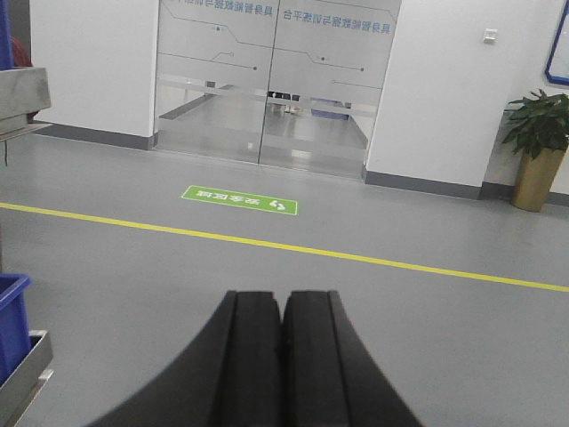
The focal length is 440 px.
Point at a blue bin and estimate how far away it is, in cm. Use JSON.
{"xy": [14, 338], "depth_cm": 86.2}
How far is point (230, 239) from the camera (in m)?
2.31
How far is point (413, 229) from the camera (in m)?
2.85
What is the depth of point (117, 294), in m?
1.72
